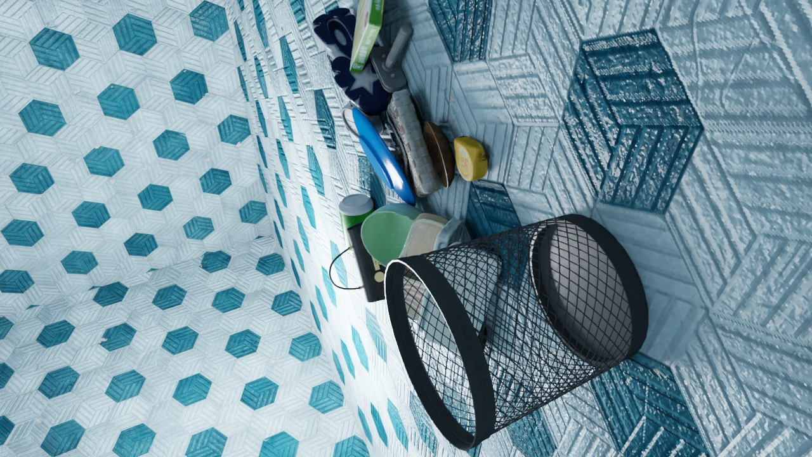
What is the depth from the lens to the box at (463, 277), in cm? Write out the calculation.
Edges: (458, 220), (424, 337)
True span parallel to the image plane ≈ 20.9 cm
Apparent span = √((458 − 424)² + (337 − 220)²) = 122 px
Focal length ≈ 580 px
Depth = focal length × true span / apparent span = 580 × 20.9 / 122 = 99.4 cm
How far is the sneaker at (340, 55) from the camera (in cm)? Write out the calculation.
Edges: (329, 10), (376, 115)
True span parallel to the image plane ≈ 22.9 cm
Apparent span = √((376 − 329)² + (115 − 10)²) = 115 px
Depth = focal length × true span / apparent span = 580 × 22.9 / 115 = 115.5 cm
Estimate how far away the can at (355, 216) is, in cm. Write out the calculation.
Edges: (372, 199), (345, 242)
True span parallel to the image plane ≈ 12.8 cm
Apparent span = √((372 − 345)² + (242 − 199)²) = 51 px
Depth = focal length × true span / apparent span = 580 × 12.8 / 51 = 145.6 cm
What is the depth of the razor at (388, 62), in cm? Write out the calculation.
Edges: (403, 24), (396, 91)
True span parallel to the image plane ≈ 11.6 cm
Apparent span = √((403 − 396)² + (91 − 24)²) = 67 px
Depth = focal length × true span / apparent span = 580 × 11.6 / 67 = 100.4 cm
